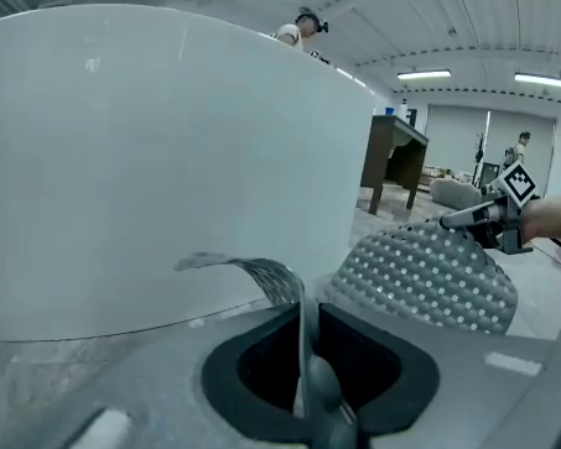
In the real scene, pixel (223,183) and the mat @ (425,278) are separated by 16.0 in, point to point.
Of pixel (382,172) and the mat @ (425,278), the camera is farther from pixel (382,172).
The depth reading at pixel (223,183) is 12.9 in.
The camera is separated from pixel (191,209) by 12.4 in.
